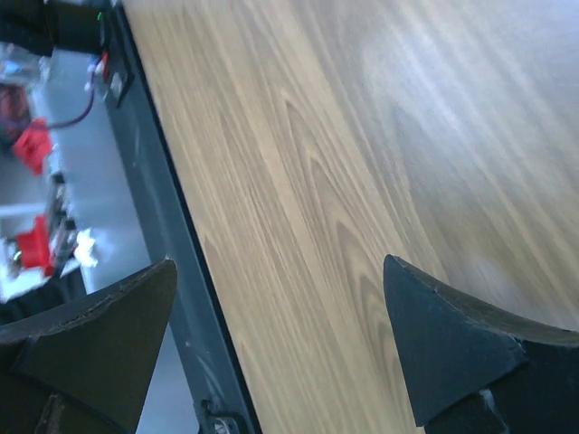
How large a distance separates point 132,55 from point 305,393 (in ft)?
1.378

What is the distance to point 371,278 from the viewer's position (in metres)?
0.212

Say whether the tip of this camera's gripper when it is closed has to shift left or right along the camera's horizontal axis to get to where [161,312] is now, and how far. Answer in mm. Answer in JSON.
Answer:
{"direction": "left", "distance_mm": 43}

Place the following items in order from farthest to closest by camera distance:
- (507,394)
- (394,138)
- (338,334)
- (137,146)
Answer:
(137,146) → (338,334) → (394,138) → (507,394)

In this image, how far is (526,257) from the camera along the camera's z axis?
150mm

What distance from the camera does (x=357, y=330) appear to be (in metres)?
0.226

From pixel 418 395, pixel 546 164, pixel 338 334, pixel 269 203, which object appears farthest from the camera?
pixel 269 203

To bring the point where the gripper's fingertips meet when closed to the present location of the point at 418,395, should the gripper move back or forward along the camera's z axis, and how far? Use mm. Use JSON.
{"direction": "back", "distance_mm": 39}

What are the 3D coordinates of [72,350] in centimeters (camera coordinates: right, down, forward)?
(-4.9, 2.9, 7.9)

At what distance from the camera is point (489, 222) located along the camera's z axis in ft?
0.519

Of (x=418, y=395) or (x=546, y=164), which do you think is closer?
(x=418, y=395)

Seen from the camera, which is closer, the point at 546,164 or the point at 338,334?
the point at 546,164

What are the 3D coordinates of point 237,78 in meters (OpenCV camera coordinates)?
(-0.043, -0.112, 0.282)

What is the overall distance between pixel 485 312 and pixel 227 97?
0.262 metres

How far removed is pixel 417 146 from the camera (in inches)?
7.02

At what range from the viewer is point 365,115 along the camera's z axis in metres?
0.198

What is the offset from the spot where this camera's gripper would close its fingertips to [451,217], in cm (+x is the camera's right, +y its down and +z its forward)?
(8.2, -2.0, 2.2)

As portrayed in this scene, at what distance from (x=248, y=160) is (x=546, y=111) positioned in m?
0.201

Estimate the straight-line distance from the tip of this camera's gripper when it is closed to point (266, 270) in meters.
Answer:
0.144

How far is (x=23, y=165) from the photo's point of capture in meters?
2.112

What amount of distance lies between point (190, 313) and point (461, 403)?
370 mm

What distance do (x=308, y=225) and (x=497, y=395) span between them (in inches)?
7.25

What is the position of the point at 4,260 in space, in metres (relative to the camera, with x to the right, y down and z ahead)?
(-0.780, 0.112, 0.960)

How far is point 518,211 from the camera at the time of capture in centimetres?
14.9

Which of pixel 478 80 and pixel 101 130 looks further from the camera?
pixel 101 130

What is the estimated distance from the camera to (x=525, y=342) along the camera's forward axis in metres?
0.063

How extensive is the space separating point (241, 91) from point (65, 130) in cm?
65.4
